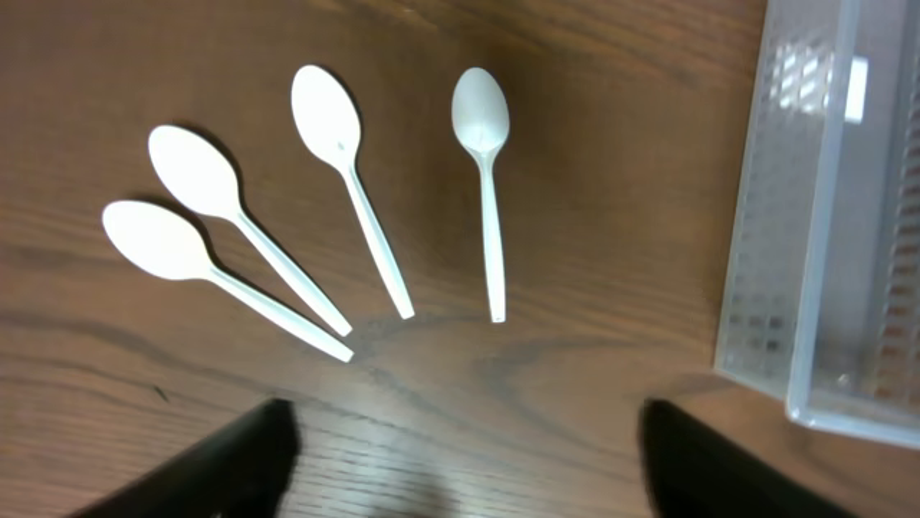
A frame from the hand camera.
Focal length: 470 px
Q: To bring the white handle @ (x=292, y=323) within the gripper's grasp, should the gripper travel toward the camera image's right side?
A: No.
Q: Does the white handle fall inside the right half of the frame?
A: No.
